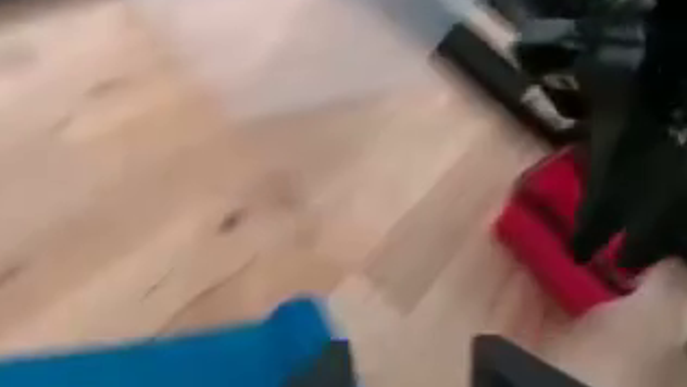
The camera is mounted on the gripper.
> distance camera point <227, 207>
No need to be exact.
0.42 m
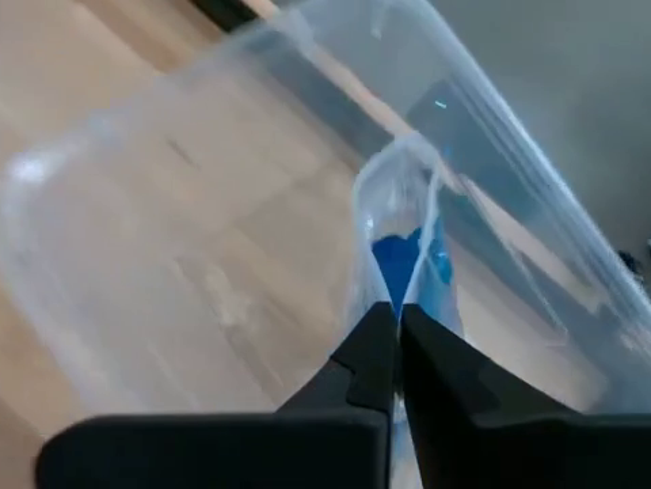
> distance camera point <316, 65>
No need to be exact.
0.32 m
